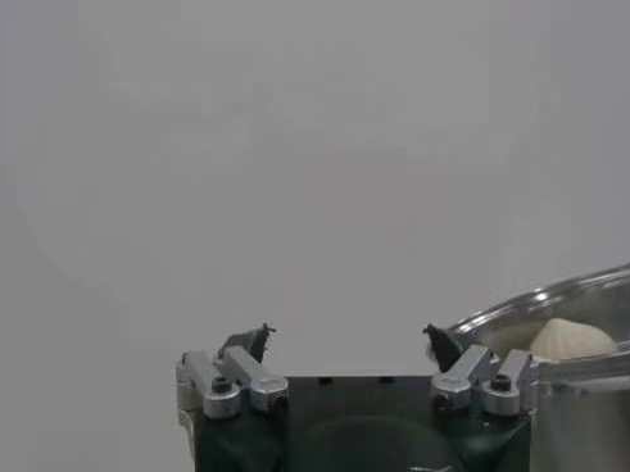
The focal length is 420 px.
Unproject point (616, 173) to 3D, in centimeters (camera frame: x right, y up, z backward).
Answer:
(47.3, 9.8, -64.4)

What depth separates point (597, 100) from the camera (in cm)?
65.9

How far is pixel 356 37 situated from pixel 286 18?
0.108 meters

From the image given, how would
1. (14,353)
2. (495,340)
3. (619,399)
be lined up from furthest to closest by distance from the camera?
(14,353) > (495,340) > (619,399)

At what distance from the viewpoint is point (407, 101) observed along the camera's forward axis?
2.087ft

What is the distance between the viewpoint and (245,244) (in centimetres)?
59.6

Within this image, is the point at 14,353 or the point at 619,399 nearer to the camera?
the point at 619,399

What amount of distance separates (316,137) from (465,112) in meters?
0.234

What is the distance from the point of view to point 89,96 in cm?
59.9

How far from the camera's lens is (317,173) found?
613mm

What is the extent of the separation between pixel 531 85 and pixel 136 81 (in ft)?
1.962

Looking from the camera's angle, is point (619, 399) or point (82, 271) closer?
point (619, 399)

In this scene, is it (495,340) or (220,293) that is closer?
(495,340)

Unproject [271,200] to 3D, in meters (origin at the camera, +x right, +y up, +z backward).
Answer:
(-0.062, 0.050, -0.604)

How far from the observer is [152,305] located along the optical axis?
0.578m

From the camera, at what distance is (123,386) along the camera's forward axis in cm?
56.8

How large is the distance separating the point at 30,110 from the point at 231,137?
27.9 cm

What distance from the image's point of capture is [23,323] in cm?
56.4

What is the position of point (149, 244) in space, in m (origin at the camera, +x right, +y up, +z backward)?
(-0.227, -0.011, -0.585)

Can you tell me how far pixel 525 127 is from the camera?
644 millimetres

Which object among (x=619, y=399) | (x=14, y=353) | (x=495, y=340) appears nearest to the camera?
(x=619, y=399)

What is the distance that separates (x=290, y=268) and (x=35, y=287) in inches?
13.43

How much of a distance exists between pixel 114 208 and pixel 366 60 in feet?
1.388
